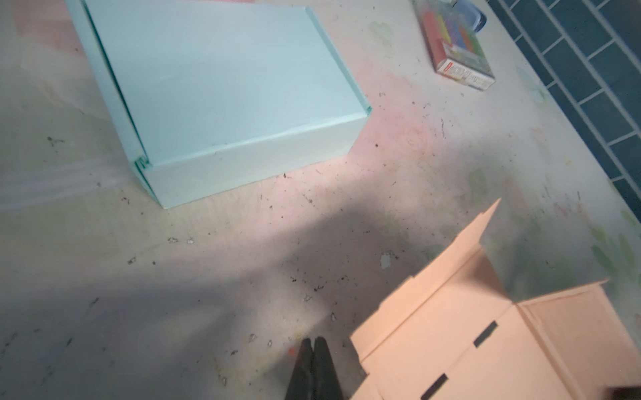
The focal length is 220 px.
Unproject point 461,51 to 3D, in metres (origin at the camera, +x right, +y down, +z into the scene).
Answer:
(0.210, -0.220, 0.317)

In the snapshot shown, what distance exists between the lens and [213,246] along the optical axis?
140 millimetres

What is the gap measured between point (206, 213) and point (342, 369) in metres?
0.127

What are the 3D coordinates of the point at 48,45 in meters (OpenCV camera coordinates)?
(-0.170, -0.105, 0.146)

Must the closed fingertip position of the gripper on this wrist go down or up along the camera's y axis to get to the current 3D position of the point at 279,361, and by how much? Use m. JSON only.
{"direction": "down", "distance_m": 0.027}

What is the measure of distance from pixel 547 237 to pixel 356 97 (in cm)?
29.6

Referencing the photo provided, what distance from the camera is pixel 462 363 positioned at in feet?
0.440

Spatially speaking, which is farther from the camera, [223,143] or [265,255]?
[265,255]

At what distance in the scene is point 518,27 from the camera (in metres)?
0.521

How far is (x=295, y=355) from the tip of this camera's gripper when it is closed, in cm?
5.0

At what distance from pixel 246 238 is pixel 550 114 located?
0.577m

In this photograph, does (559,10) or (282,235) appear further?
(559,10)

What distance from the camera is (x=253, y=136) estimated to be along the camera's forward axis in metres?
0.126

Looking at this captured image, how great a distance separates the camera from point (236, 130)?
0.123 metres

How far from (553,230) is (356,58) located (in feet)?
1.039

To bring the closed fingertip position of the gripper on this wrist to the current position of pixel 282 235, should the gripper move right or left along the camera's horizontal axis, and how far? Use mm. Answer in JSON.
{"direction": "left", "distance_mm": 20}

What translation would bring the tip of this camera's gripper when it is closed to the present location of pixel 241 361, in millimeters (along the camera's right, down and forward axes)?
(-39, 24, 31)

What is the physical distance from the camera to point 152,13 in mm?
129

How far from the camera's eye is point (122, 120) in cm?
10.4

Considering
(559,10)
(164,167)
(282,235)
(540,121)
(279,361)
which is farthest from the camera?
(559,10)

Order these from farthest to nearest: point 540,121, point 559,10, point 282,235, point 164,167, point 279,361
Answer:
point 559,10
point 540,121
point 282,235
point 279,361
point 164,167

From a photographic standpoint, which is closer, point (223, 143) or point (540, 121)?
point (223, 143)

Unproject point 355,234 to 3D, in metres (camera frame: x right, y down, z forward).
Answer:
(0.034, 0.012, 0.179)

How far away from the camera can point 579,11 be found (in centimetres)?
44.5

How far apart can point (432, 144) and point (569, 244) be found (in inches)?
8.90

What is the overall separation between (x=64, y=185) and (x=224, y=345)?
121 millimetres

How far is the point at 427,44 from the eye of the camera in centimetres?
32.8
